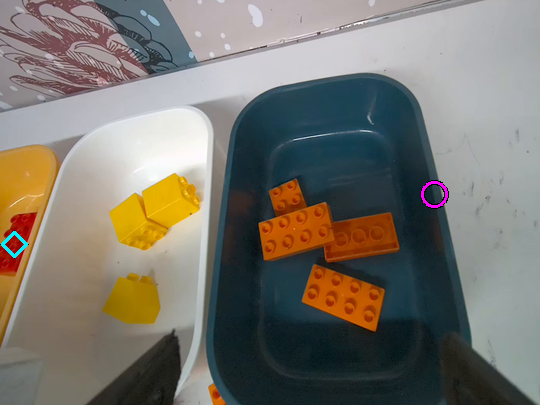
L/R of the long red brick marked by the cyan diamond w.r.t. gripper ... left
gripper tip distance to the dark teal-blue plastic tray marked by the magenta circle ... 5.3 inches
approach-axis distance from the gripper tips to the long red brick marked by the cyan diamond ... 6.6 inches
